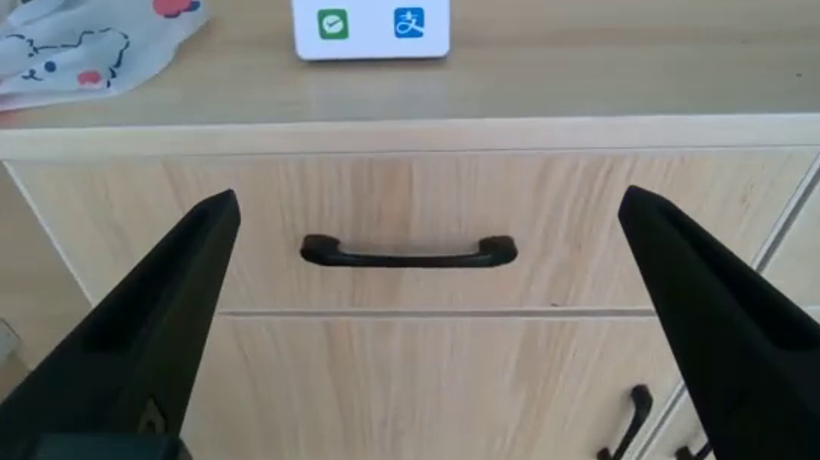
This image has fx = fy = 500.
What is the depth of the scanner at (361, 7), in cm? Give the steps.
Physical span ≈ 9.4 cm
Edge pixels: (292, 7), (450, 7)
Span in pixels = 450 − 292 = 158 px
Distance from the camera = focal length × physical span / span in pixels = 500 × 9.4 / 158 = 29.7 cm
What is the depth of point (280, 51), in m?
0.333
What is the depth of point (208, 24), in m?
0.374
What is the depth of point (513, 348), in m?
0.389
